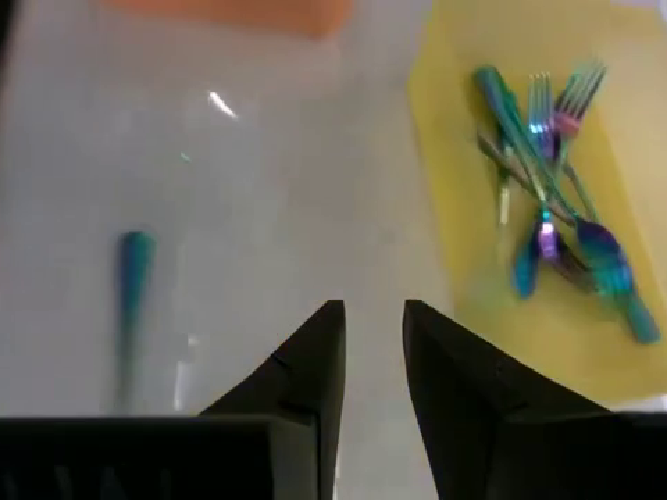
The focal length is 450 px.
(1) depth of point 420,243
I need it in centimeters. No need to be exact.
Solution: Point 420,243 sits about 28 centimeters away.
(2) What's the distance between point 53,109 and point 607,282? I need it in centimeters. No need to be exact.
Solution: Approximately 35 centimeters.
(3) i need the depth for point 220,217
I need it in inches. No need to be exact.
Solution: It's about 10 inches away.
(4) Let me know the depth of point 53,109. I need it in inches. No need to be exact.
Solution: Its depth is about 10 inches.
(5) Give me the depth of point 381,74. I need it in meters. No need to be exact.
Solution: That's 0.32 meters.
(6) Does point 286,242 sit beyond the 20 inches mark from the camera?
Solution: Nope.
